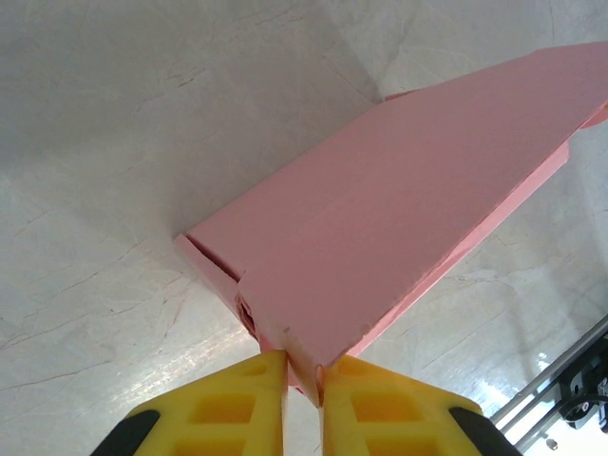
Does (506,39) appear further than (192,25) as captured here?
Yes

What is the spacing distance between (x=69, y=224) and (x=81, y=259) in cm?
1.7

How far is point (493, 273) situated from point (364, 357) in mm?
136

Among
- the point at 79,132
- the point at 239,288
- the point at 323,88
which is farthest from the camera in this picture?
the point at 323,88

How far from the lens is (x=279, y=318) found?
83mm

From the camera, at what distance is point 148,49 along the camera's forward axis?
0.17 m

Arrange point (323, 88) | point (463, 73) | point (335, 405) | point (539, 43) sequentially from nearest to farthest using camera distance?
point (335, 405)
point (323, 88)
point (463, 73)
point (539, 43)

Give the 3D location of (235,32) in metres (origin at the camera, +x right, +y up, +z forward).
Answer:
(-0.032, 0.101, 0.190)

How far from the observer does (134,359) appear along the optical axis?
0.19 metres

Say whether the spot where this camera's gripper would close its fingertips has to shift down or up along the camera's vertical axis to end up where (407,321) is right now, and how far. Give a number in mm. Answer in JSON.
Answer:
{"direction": "down", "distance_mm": 32}

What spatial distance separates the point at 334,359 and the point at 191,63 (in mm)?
165

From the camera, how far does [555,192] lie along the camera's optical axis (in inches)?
13.02

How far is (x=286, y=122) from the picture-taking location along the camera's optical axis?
209mm

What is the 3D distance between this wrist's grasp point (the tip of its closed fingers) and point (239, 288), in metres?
0.03

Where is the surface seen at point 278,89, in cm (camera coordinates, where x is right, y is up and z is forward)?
(-1.1, 7.6, 20.4)

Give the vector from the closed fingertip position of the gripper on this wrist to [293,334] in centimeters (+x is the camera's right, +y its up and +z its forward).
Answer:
(-0.2, 1.3, -1.6)

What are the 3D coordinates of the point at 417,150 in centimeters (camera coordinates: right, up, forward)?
(4.0, 2.6, 12.4)

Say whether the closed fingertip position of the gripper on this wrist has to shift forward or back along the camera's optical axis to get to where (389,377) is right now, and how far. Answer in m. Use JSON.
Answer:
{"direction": "back", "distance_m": 0.019}

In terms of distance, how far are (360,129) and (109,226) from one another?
13.2cm

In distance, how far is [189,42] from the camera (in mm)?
181

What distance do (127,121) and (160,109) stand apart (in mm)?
16

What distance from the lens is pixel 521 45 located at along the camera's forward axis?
0.938 ft

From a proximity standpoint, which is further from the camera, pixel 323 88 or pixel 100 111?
pixel 323 88

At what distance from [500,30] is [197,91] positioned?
9.15 inches

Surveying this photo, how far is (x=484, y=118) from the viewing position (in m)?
0.12

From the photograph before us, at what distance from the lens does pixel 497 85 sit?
13.8cm

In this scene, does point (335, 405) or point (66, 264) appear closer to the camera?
point (335, 405)
